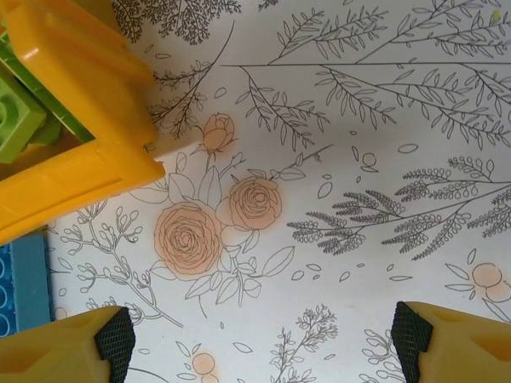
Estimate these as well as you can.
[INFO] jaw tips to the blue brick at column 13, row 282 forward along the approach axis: 7 cm
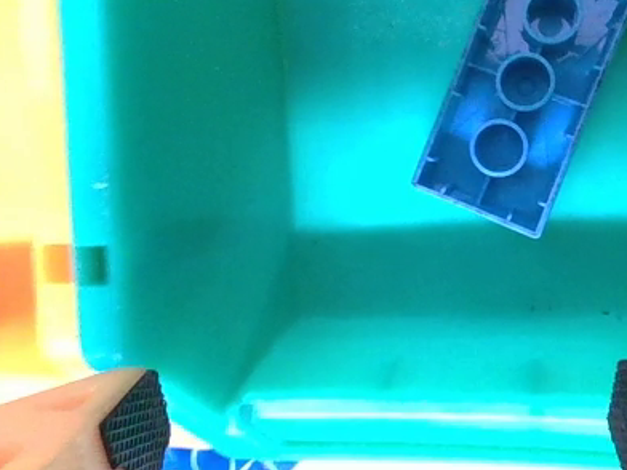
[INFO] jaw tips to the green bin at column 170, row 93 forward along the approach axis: 5 cm
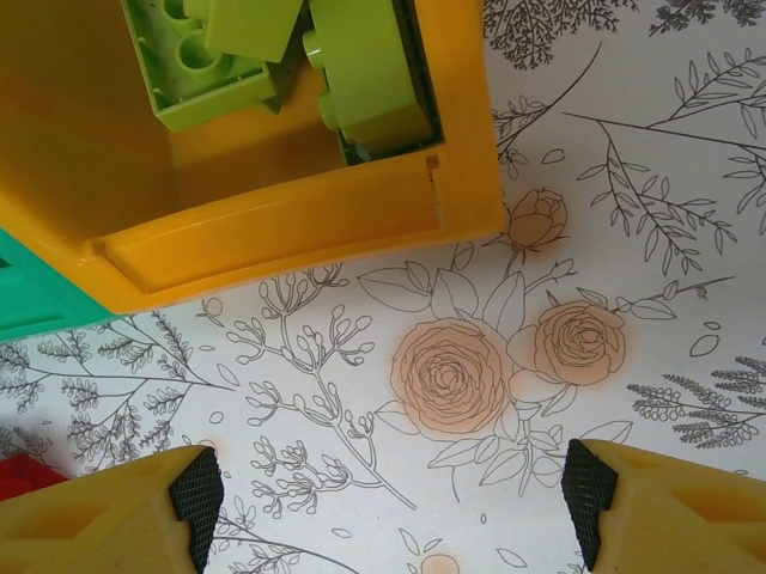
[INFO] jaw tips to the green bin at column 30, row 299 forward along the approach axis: 6 cm
